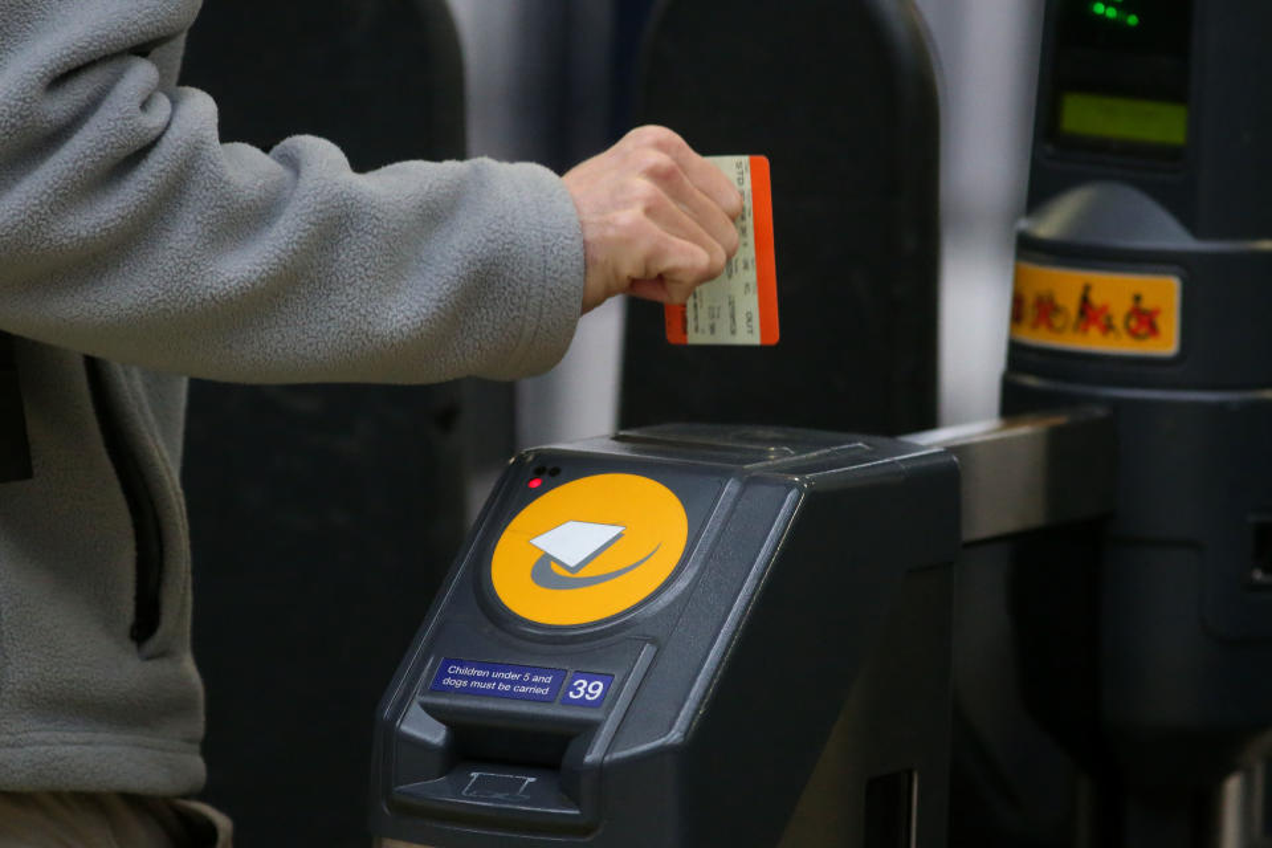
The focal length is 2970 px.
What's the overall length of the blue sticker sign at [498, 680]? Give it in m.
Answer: 0.06 metres.
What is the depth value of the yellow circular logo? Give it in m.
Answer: 1.34 metres.
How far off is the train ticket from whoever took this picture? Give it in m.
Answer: 1.38 metres.
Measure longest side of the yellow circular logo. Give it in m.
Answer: 0.09 metres.
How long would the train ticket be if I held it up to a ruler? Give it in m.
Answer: 0.09 metres.
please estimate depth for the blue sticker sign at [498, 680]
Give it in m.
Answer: 1.31 metres.
